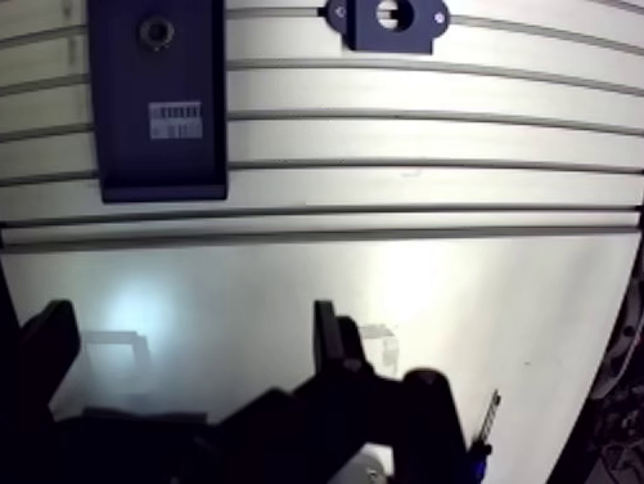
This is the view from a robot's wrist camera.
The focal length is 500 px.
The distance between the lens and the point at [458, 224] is 53 cm.
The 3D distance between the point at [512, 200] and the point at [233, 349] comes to 36 cm.
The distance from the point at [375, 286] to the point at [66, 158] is 36 cm.
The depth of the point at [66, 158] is 45 cm.
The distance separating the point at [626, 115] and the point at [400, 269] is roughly 34 cm.
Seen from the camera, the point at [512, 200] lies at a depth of 53 cm.
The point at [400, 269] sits 54 cm from the camera.
